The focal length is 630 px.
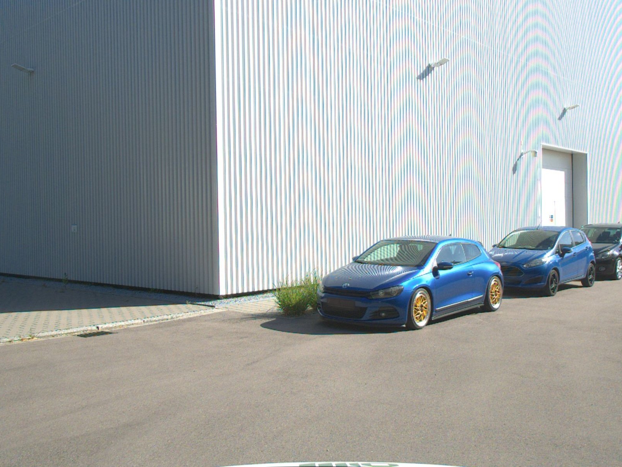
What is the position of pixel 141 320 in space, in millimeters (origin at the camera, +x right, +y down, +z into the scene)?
(-2911, 1431, 10818)

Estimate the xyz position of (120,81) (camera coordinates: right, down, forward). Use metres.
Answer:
(-4.65, -3.54, 15.36)

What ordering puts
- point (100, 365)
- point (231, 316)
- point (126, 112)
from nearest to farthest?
point (100, 365), point (231, 316), point (126, 112)

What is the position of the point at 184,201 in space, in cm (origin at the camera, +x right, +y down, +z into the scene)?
(-276, -66, 1371)

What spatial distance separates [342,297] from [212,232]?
4.42 meters

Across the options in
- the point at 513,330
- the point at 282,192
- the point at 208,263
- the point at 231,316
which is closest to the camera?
the point at 513,330

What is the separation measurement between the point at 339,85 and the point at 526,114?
11.0m

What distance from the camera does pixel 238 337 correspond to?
903cm

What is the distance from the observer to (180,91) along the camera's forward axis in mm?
13825

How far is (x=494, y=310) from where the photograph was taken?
11668 millimetres

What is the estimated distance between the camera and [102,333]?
998 cm

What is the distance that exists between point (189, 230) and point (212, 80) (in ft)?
10.2

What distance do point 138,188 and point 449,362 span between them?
9873 mm

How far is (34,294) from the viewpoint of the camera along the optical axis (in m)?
15.6

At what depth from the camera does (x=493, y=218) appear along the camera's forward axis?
21.8 metres

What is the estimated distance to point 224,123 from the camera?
43.0 ft

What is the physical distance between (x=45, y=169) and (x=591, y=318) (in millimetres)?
14993

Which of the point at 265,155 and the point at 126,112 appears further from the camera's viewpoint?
the point at 126,112

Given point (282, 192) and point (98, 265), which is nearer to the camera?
point (282, 192)

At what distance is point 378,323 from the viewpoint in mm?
9410

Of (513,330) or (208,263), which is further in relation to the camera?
(208,263)

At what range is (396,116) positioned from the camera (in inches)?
692

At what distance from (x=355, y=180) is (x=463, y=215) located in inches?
220
